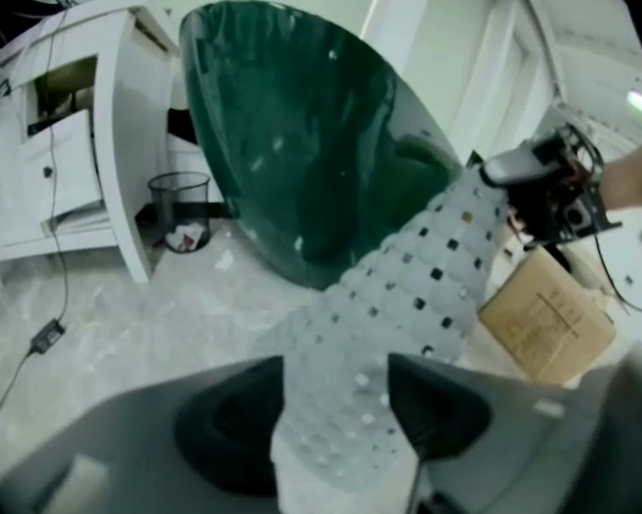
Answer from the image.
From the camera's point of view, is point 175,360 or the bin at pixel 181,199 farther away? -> The bin at pixel 181,199.
